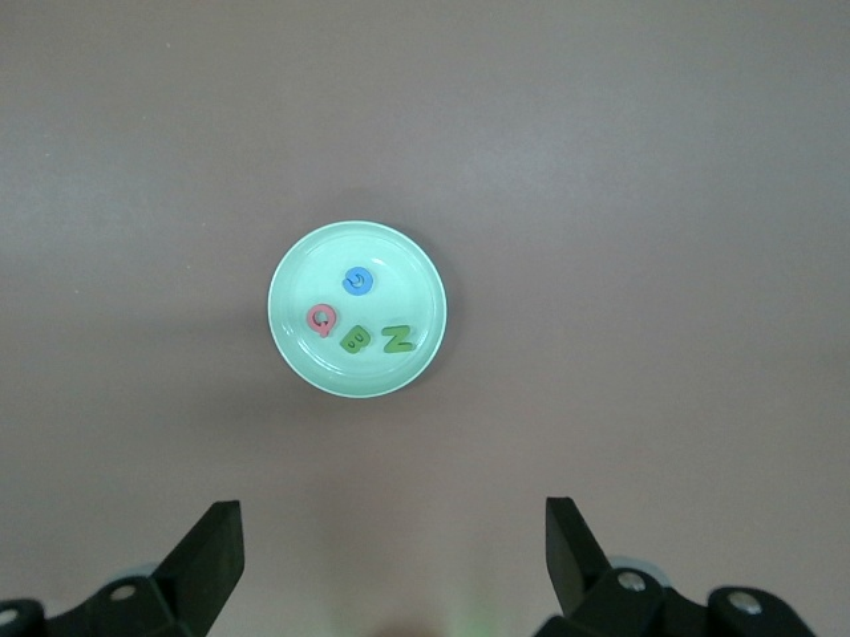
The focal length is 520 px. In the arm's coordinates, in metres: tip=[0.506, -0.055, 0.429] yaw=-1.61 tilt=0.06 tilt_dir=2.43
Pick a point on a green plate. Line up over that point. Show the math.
Green plate: pixel (355, 292)
Spot straight below the gripper: (429, 310)
Error right in the image ~ -0.084 m
Error up in the image ~ 0.022 m
Image right, in the arm's axes = (cos(yaw), sin(yaw)) = (cos(-1.61), sin(-1.61)) = (-0.039, -0.999)
Image up, in the arm's axes = (-sin(yaw), cos(yaw)) = (0.999, -0.039)
Move = error right * image right + error up * image up = -0.084 * (-0.039, -0.999) + 0.022 * (0.999, -0.039) = (0.025, 0.083) m
Goal = tip + move = (0.506, -0.055) + (0.025, 0.083) = (0.531, 0.028) m
Length of the move = sqrt(0.025**2 + 0.083**2) = 0.087 m
Lined up already (within 0.02 m)? 0.087 >= 0.02, so no
